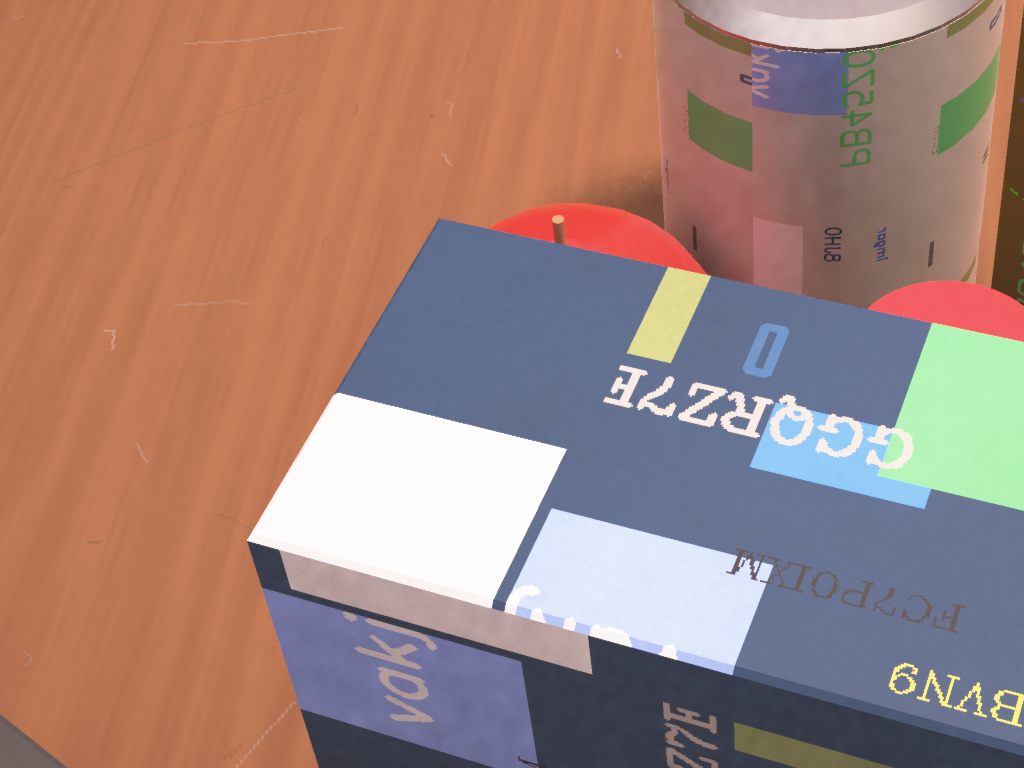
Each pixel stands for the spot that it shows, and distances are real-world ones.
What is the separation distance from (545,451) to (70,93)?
0.362m

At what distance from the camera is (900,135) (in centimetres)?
41.0

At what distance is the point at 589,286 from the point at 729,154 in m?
0.161

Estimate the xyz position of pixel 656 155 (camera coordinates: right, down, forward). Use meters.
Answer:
(0.038, -0.061, 0.534)

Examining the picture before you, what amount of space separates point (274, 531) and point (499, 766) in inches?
1.82

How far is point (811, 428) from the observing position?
24.9cm

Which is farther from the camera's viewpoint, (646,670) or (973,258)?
(973,258)

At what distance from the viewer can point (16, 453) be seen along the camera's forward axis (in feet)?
1.588

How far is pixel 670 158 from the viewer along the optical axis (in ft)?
1.462

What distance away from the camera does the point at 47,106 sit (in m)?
0.572

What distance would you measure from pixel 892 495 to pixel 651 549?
1.17 inches

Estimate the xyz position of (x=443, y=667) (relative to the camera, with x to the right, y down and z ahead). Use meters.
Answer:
(-0.009, 0.035, 0.251)

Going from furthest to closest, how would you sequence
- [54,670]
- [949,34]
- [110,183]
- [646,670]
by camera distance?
1. [110,183]
2. [54,670]
3. [949,34]
4. [646,670]

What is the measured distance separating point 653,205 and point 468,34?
0.092 m

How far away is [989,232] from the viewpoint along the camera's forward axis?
0.502 metres

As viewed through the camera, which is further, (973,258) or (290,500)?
(973,258)

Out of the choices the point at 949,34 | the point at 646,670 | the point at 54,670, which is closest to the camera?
the point at 646,670

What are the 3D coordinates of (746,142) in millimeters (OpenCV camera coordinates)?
(49, -50, 416)

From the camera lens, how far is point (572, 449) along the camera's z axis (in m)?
0.250

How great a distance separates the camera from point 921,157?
0.417 metres

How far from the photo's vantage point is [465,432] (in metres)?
0.254

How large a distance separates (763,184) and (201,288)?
0.537ft
